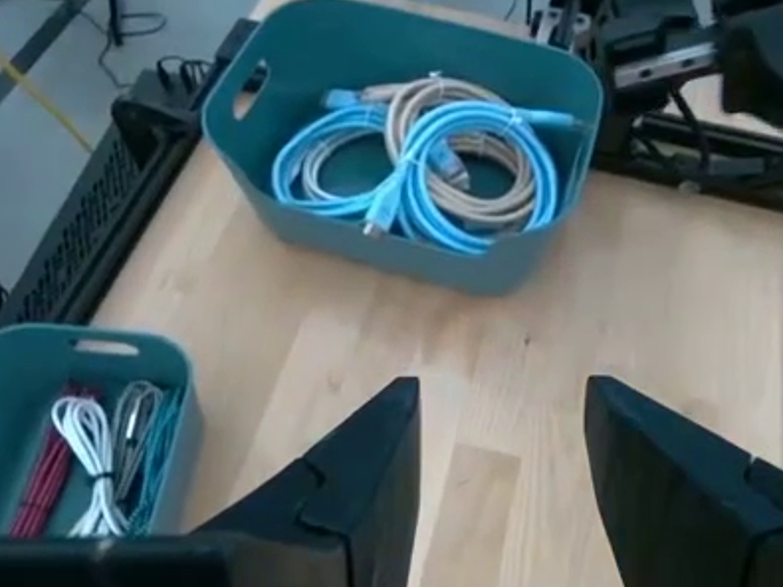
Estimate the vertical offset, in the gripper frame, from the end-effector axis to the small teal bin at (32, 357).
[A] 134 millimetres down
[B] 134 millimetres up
[A]
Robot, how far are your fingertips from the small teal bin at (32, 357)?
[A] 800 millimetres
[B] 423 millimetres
[B]
